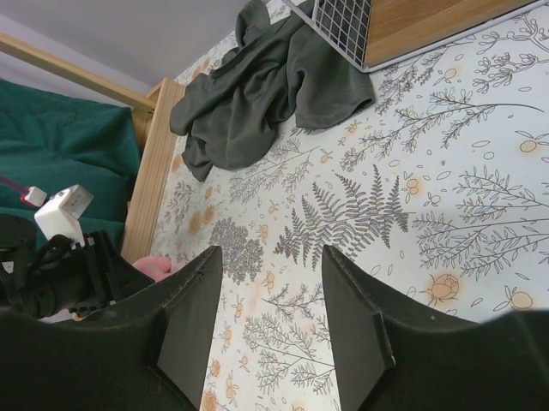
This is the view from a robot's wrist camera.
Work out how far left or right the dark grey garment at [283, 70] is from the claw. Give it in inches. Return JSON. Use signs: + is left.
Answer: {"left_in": -0.4}
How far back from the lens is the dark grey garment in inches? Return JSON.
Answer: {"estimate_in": 15.6}
